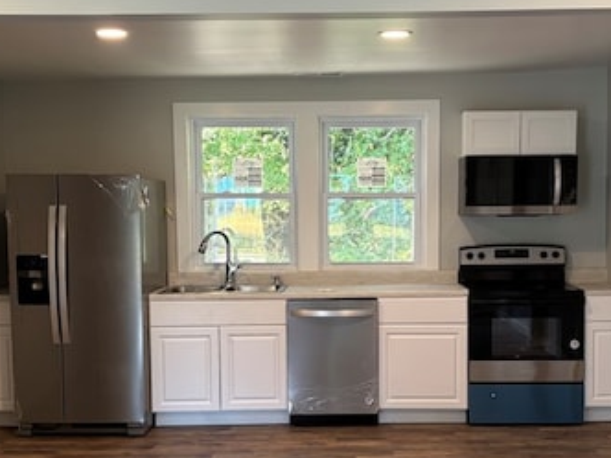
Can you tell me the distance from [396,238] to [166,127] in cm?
176

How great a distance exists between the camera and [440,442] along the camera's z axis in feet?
14.7

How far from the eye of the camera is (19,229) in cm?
477

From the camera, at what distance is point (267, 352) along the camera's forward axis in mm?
4872

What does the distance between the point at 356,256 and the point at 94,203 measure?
1811mm

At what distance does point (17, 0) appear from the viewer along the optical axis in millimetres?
2279

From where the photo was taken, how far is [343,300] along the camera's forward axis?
4.84 meters

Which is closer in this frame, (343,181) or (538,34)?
(538,34)

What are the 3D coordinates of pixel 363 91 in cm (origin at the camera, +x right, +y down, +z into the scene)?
(40, -93, 534)

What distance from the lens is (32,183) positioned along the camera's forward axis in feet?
15.6

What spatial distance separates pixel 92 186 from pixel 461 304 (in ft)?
7.69

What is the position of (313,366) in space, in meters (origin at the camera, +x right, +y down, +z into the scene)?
(0.05, 0.87, 4.84)

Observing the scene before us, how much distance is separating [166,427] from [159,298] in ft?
2.75

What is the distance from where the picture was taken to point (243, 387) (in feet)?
16.0

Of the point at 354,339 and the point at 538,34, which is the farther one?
the point at 354,339

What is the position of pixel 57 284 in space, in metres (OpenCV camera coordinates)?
(-1.47, 0.34, 4.71)

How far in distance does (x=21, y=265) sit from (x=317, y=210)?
76.3 inches

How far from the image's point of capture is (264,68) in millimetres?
4967

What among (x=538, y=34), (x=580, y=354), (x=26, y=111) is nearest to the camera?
(x=538, y=34)

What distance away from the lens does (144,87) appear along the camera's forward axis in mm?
5461

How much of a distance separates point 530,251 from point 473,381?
100cm

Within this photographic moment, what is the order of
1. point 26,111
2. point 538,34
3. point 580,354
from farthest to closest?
point 26,111 → point 580,354 → point 538,34
